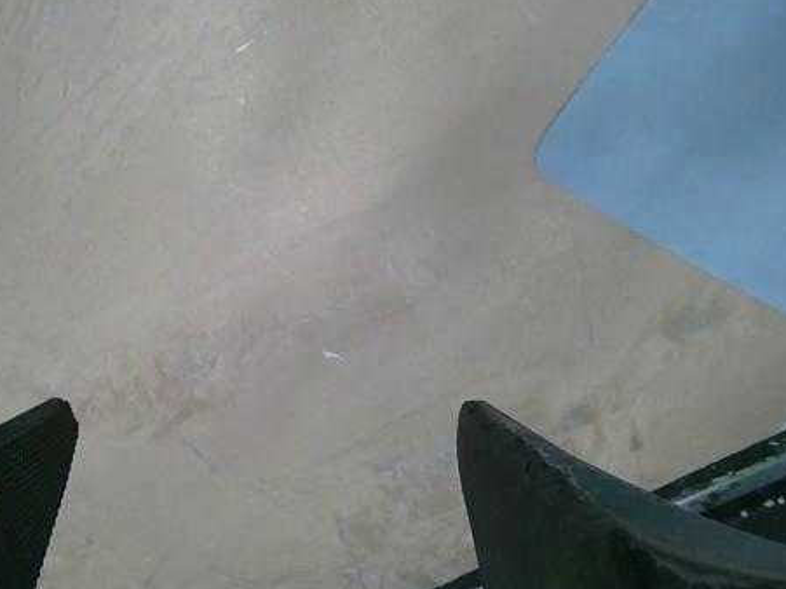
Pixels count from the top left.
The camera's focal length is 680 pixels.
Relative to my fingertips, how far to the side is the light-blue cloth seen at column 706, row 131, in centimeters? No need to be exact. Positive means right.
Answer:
+14
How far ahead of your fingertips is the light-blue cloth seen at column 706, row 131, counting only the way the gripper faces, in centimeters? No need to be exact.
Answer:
10
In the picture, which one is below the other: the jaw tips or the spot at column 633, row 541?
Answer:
the spot at column 633, row 541
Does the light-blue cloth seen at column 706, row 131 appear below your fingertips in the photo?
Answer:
no
